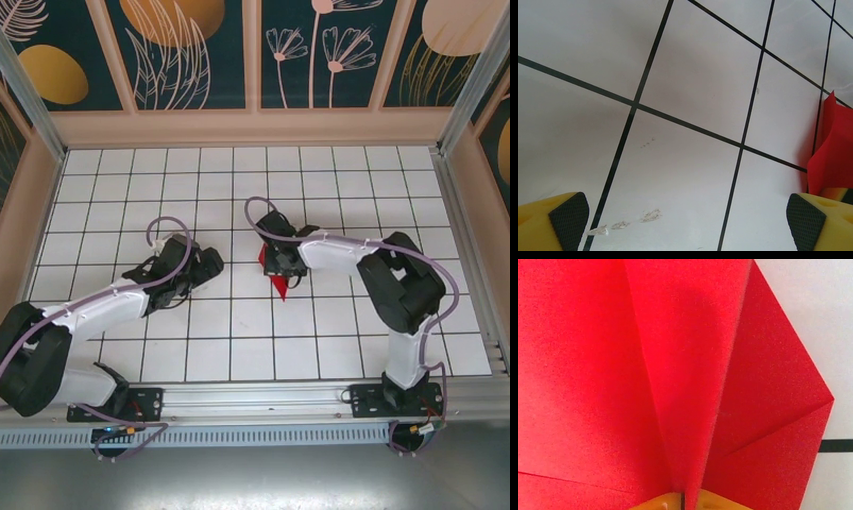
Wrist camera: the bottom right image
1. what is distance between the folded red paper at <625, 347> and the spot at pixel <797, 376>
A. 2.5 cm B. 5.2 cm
B
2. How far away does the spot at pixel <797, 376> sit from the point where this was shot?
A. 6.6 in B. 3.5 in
B
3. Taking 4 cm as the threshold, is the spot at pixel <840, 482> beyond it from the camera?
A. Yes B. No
A
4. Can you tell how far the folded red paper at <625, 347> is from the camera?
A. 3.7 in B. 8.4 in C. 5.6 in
A
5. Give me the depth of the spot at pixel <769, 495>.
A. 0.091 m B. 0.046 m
A
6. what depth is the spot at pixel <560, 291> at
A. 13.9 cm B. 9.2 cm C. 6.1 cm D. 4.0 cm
B
